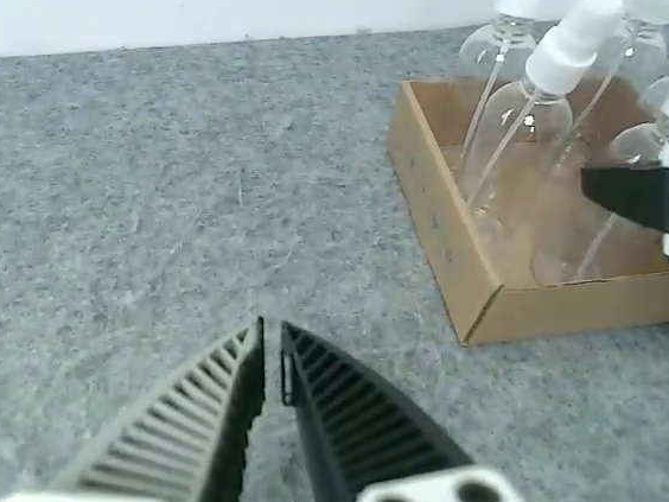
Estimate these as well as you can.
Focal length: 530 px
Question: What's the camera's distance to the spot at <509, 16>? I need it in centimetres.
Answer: 29.3 centimetres or so.

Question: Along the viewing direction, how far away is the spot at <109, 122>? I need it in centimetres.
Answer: About 36.8 centimetres from the camera.

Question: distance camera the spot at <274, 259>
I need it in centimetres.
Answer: Maybe 30.3 centimetres.

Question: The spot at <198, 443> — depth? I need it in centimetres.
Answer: Maybe 9.0 centimetres.

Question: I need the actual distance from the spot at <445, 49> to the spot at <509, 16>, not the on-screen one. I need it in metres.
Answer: About 0.169 metres apart.

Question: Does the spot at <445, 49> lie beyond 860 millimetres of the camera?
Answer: no

